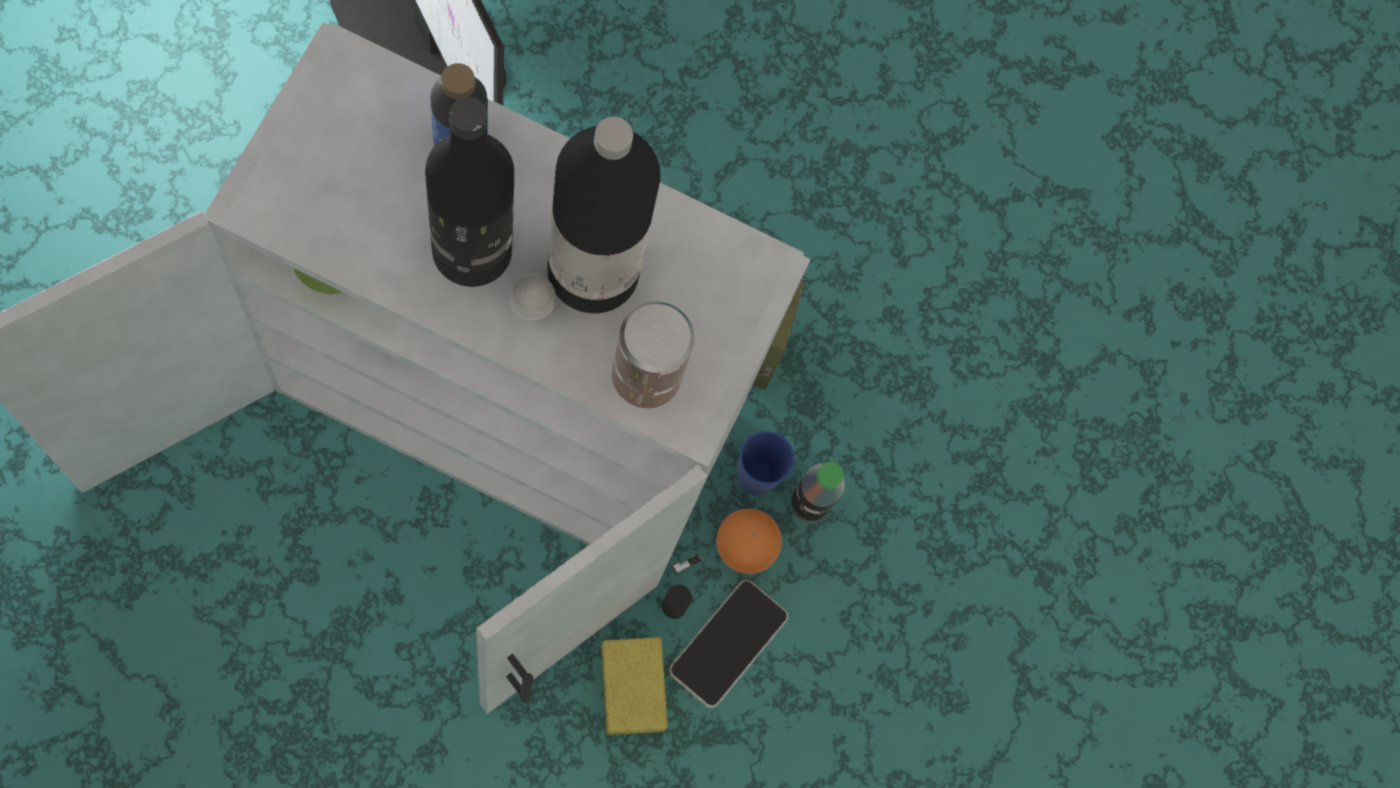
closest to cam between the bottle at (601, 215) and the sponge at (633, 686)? the bottle
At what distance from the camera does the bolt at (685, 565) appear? about 2.26 meters
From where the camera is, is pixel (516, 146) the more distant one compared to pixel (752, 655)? no
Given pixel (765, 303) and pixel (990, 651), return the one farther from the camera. pixel (990, 651)
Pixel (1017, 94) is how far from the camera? about 2.50 meters
